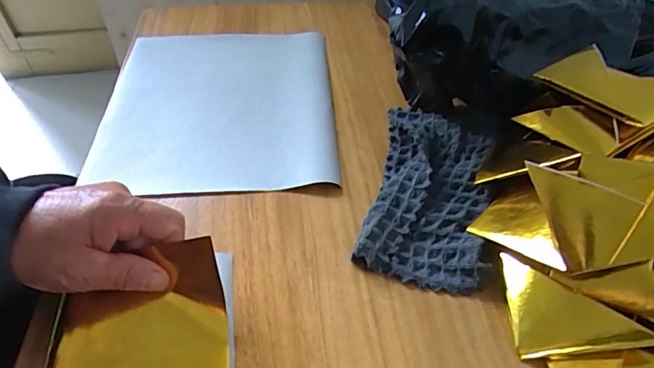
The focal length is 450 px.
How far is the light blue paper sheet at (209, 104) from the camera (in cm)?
44.9
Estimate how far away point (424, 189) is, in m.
0.348
